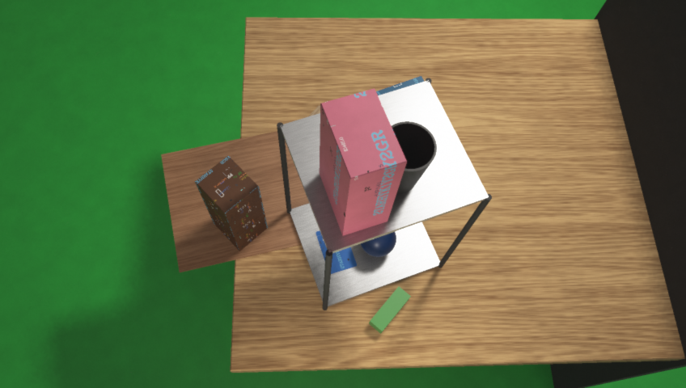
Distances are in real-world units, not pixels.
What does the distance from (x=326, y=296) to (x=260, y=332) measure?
162 millimetres

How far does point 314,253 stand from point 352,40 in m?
0.502

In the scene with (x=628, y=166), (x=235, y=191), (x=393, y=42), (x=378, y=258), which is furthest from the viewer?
(x=393, y=42)

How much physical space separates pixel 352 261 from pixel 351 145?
0.494 metres

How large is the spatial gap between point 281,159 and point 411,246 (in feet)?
1.070

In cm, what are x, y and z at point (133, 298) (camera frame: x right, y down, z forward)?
(-59.3, 29.7, 163.8)

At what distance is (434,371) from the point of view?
5.237 ft

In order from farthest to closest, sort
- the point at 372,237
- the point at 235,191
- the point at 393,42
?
1. the point at 393,42
2. the point at 235,191
3. the point at 372,237

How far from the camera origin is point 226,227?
985 millimetres

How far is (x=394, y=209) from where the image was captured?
764mm

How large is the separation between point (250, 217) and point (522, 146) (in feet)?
1.909

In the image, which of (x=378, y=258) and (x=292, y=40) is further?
(x=292, y=40)

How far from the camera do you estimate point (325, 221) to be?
75.4cm

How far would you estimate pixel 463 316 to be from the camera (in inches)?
41.02

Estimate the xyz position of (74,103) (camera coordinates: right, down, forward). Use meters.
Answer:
(-0.873, -0.296, 1.882)

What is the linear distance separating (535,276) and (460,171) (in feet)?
1.292

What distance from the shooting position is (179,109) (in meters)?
1.890

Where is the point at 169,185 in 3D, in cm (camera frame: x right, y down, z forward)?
(-33.5, -1.6, 111.6)

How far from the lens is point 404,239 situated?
1085 mm

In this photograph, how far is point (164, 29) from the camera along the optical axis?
2.015 meters

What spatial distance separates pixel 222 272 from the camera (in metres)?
1.681

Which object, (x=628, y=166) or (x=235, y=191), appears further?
(x=628, y=166)

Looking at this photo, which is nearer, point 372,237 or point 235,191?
point 372,237
